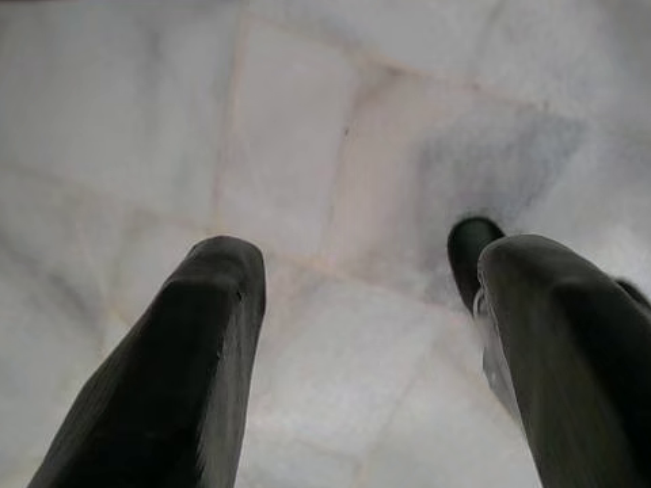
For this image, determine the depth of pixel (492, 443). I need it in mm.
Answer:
640 millimeters
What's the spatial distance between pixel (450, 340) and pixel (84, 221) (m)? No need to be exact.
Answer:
0.47 meters
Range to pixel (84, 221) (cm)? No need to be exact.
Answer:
70 centimeters
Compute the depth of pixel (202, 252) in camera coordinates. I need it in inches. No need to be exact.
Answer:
4 inches
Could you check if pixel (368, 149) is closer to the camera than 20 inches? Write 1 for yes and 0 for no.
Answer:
0
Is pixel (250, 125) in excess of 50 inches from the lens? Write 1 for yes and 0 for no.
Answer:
0
